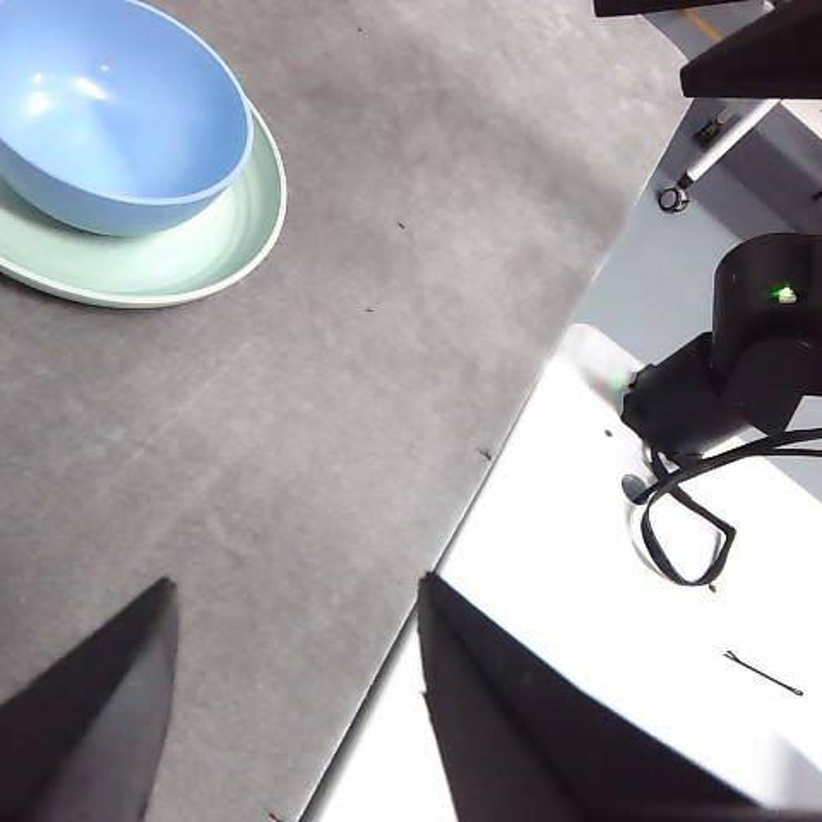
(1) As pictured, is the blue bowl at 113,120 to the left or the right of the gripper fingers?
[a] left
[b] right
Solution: a
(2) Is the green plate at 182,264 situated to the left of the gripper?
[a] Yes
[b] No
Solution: a
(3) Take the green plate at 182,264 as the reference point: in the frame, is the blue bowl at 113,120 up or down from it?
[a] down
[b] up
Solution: b
